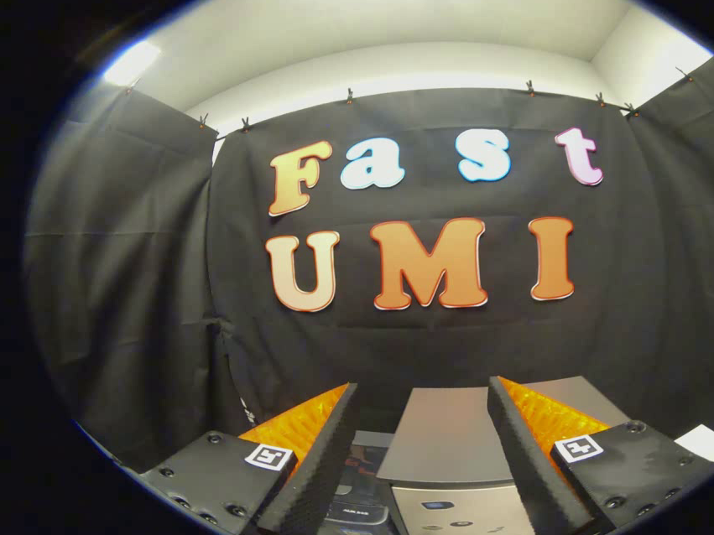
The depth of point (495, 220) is 797 millimeters.
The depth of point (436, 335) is 856 millimeters.
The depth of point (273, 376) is 1069 millimeters.
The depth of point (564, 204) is 712 millimeters.
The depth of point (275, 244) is 1069 millimeters.
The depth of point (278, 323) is 1058 millimeters.
